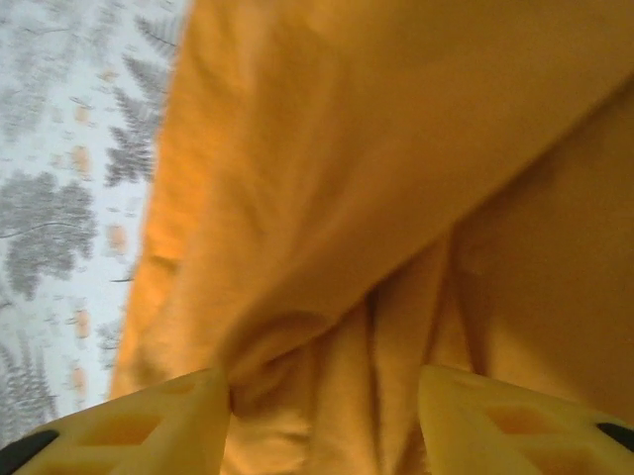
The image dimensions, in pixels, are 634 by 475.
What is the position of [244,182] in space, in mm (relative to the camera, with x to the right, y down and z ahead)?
(-27, -20, 139)

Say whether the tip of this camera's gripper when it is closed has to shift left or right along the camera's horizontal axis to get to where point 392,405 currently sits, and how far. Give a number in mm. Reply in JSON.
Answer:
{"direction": "right", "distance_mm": 22}

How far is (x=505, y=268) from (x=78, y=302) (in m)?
0.23

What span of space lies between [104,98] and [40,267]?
124 mm

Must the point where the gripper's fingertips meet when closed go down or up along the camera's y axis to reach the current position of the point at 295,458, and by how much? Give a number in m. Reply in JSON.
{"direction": "down", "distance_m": 0.037}

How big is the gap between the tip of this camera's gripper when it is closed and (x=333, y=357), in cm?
3.5

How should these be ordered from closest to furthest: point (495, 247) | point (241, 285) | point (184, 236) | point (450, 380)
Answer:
point (450, 380)
point (495, 247)
point (241, 285)
point (184, 236)

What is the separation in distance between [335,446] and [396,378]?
1.19 inches

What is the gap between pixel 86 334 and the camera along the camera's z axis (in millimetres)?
225

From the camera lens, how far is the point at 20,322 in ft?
0.88

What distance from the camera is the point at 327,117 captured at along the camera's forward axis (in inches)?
5.08

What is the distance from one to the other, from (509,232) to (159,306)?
0.14 m

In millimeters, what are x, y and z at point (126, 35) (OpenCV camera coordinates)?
(-102, -107, 202)

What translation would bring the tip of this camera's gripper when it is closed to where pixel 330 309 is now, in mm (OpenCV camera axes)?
(2, -13, 29)

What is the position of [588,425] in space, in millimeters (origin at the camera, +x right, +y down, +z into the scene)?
(44, 31, 63)

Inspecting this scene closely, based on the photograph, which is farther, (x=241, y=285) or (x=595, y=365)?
(x=241, y=285)

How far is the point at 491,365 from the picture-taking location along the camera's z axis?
112 mm

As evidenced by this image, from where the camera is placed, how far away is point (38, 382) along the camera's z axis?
0.838 feet

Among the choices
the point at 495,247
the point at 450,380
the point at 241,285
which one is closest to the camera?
the point at 450,380

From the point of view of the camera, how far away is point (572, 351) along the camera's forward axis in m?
0.10

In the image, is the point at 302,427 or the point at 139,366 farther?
the point at 139,366

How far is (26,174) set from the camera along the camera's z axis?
0.855 ft

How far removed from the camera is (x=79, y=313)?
0.23 meters

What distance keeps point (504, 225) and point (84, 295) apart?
0.742 ft

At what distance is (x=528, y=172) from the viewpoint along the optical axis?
109 mm

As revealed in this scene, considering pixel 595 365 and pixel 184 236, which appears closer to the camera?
pixel 595 365

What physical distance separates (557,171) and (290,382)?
0.331 ft
